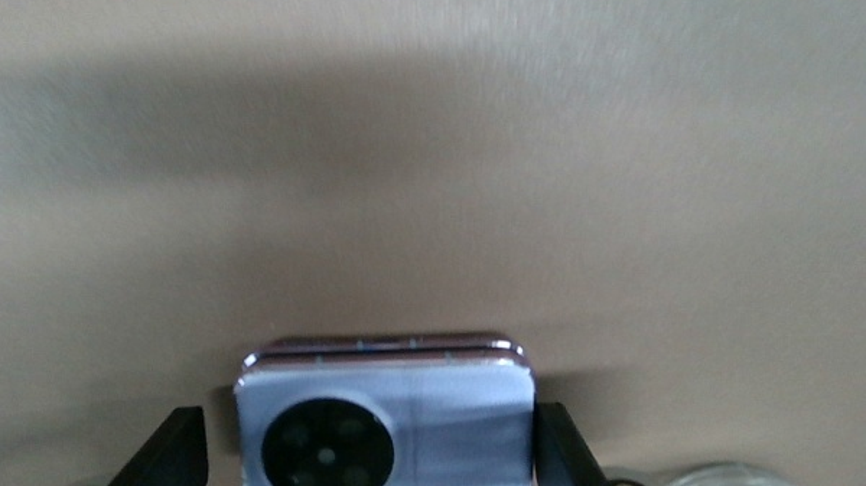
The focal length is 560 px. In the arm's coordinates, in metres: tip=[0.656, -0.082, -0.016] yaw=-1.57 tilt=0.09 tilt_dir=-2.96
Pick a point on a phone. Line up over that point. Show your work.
Phone: pixel (387, 433)
Going straight down, the gripper lands at: (371, 414)
Error right in the picture ≈ 0.006 m
Error up in the picture ≈ 0.008 m (as if seen from straight overhead; perspective puts the point's pixel below the landing spot)
Picture right, in the arm's axes = (cos(yaw), sin(yaw)) = (cos(-1.57), sin(-1.57)) = (0.001, -1.000)
Picture up, in the arm's axes = (-sin(yaw), cos(yaw)) = (1.000, 0.001)
Move = error right · picture right + error up · picture up = 0.006 · (0.001, -1.000) + 0.008 · (1.000, 0.001) = (0.008, -0.006) m
Target = tip + move = (0.656, -0.082) + (0.008, -0.006) = (0.664, -0.088) m
Distance to move = √(0.008² + (-0.006)²) = 0.010 m
Lined up to begin with (within 0.02 m)? 0.010 < 0.02, so yes
